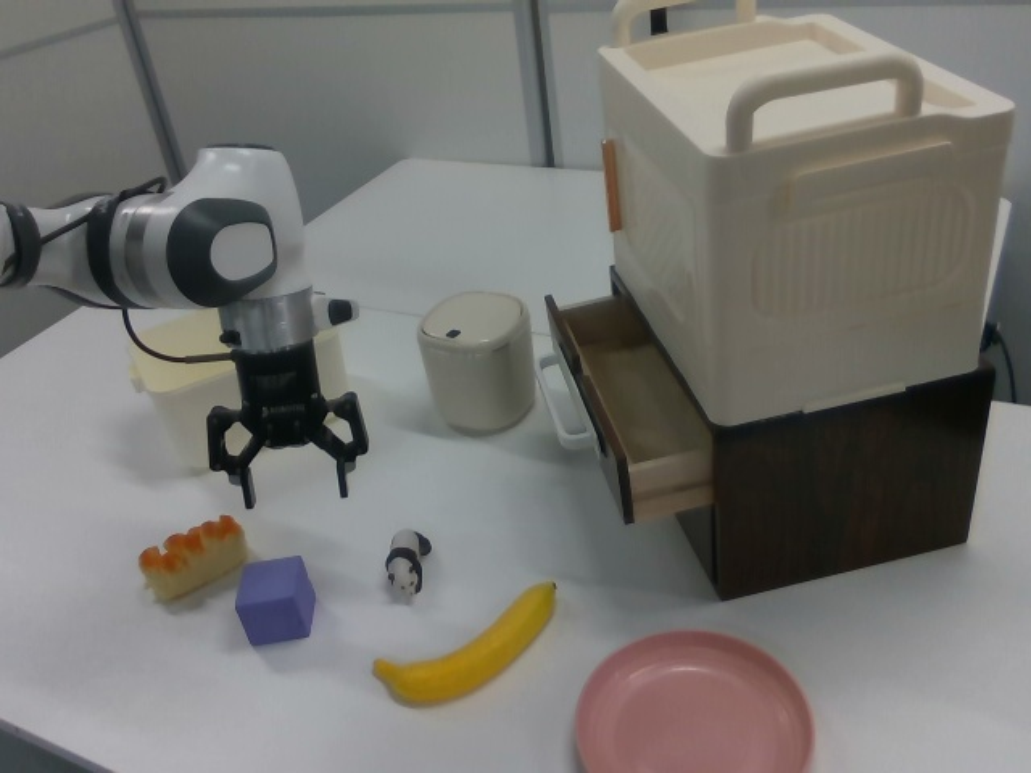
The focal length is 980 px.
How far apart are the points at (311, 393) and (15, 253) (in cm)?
28.2
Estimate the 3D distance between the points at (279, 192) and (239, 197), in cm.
4.6
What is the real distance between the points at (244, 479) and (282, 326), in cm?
17.1
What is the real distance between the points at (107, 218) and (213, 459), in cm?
25.8
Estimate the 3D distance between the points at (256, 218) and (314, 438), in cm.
23.0
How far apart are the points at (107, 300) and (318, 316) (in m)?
0.184
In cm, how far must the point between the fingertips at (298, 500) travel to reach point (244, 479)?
5.9
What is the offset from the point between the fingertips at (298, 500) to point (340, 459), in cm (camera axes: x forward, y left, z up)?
-2.2, -4.6, 4.2
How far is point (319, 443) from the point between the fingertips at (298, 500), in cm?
7.3
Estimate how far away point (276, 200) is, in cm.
85.9
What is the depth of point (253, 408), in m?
0.936
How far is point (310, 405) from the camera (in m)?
0.941
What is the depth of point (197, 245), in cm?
77.4
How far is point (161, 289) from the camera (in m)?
0.787
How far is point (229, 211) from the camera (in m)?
0.799
